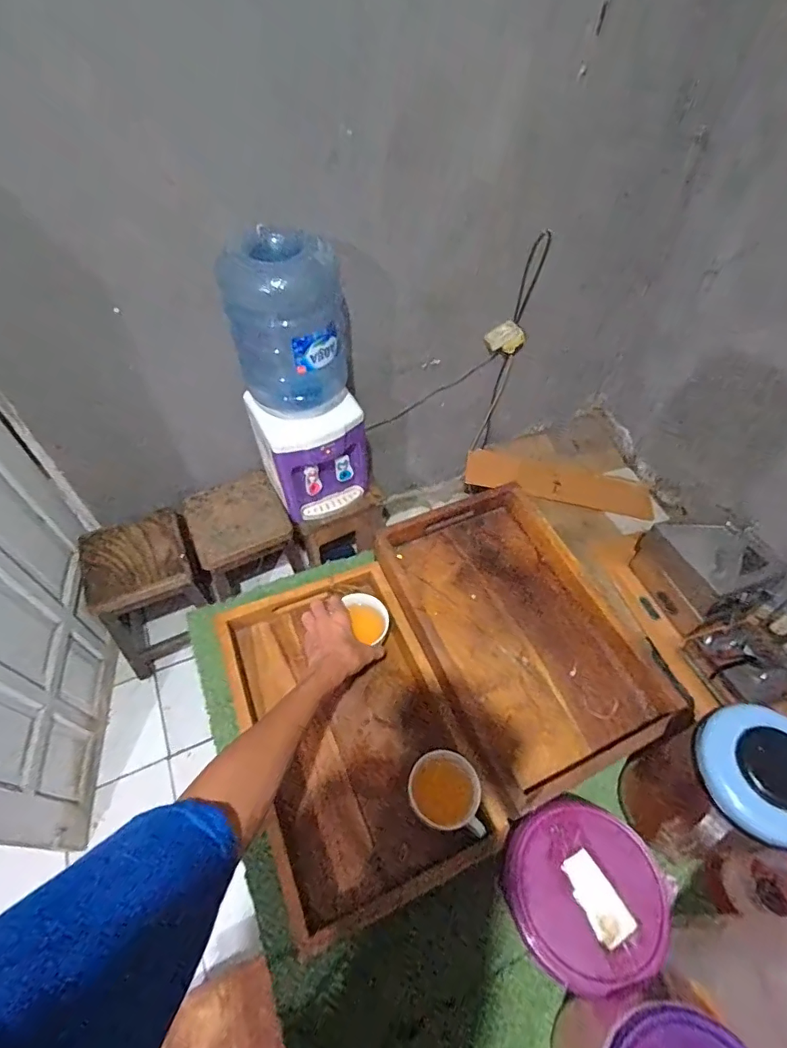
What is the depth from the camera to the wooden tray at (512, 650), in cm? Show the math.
Edge pixels: (456, 502), (604, 765)
Actual span across the line of sight: about 41.1 cm
Span in pixels = sqrt((604 - 456)^2 + (765 - 502)^2) = 302 px
Focal length: about 490 px
Depth = focal length * actual span / span in pixels = 490 * 41.1 / 302 = 66.7 cm
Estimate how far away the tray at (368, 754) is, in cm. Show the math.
Edge pixels: (263, 598), (414, 900)
Actual span across the line of sight: about 42.6 cm
Span in pixels = sqrt((414 - 263)^2 + (900 - 598)^2) = 338 px
Depth = focal length * actual span / span in pixels = 490 * 42.6 / 338 = 61.8 cm
